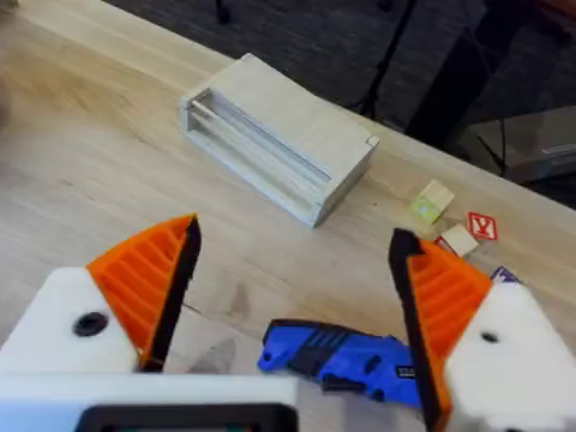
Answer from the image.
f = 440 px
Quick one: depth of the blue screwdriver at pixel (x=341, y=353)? Roughly 34.7 cm
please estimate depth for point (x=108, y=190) Roughly 43.8 cm
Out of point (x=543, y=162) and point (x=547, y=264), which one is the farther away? Point (x=543, y=162)
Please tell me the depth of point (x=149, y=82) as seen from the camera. Roughly 52.5 cm
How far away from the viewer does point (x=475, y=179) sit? Roughly 53.5 cm
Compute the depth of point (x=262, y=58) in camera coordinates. Roughly 194.3 cm
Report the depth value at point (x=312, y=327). Roughly 36.1 cm
